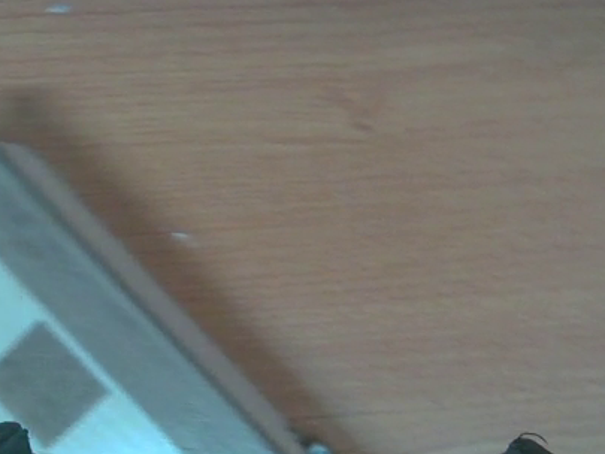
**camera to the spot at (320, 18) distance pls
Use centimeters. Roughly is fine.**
19

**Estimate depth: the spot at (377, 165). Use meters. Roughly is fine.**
0.19

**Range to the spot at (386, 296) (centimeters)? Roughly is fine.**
19

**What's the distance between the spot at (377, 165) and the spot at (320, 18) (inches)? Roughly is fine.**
2

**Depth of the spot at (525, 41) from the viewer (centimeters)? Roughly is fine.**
19

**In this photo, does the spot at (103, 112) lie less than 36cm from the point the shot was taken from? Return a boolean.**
True

